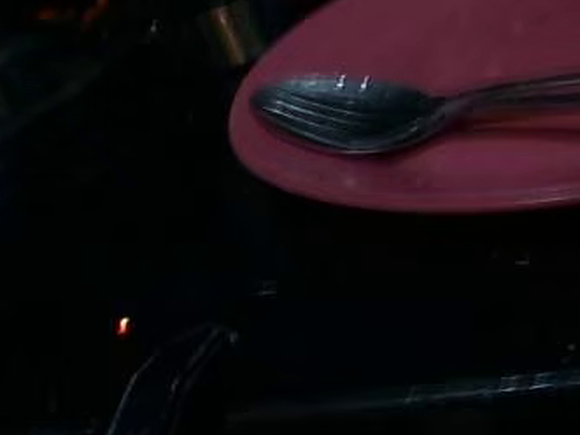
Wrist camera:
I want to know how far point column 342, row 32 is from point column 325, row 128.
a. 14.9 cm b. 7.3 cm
b.
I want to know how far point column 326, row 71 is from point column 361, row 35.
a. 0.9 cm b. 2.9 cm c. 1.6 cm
b.
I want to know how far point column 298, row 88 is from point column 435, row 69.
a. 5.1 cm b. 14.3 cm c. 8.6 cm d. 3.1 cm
a.
